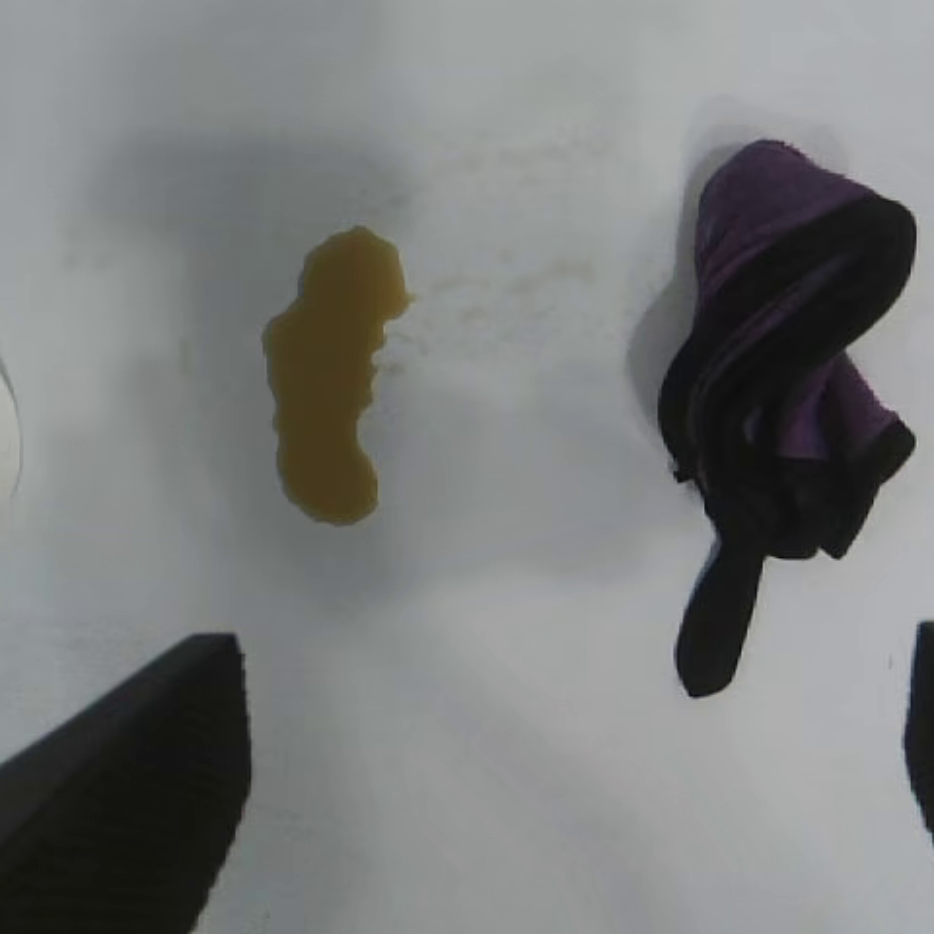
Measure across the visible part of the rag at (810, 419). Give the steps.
Real size ≈ 5.7 cm
Edges: (658, 419), (899, 419)
Size in pixels = 899 − 658 = 241 px
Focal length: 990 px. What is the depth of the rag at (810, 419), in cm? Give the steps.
Depth = focal length × real size / size in pixels = 990 × 5.7 / 241 = 23.4 cm
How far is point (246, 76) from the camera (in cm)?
30.4
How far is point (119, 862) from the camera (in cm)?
9.1
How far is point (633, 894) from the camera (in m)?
0.281
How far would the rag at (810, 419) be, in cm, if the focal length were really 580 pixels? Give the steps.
Depth = focal length × real size / size in pixels = 580 × 5.7 / 241 = 13.7 cm
